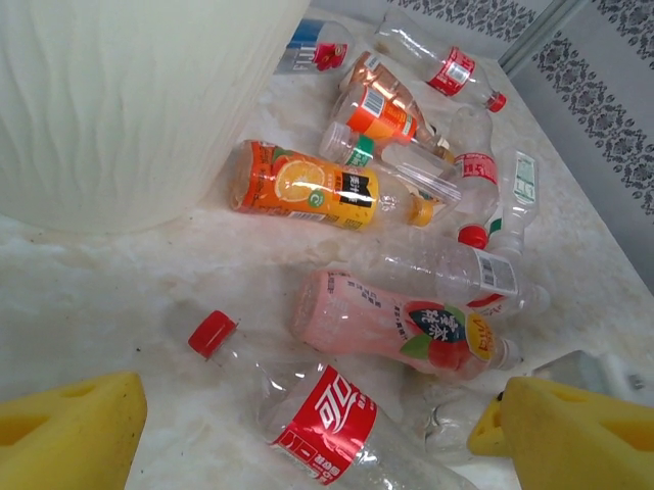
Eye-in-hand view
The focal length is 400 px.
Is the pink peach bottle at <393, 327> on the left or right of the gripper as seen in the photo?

right

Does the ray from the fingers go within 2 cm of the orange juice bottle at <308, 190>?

No.

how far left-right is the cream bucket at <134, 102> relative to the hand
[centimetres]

left by 9.1

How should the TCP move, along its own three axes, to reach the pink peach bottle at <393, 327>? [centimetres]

right by 5.4 / down by 11.7 / forward by 18.1

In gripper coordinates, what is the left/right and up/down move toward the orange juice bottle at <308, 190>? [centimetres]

left by 1.3 / down by 3.5

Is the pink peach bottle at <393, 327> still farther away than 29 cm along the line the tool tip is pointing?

No.

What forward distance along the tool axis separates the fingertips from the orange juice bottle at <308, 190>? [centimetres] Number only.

26.4

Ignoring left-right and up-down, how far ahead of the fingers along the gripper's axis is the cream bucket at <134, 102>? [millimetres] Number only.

134

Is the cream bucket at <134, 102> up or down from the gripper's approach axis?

up

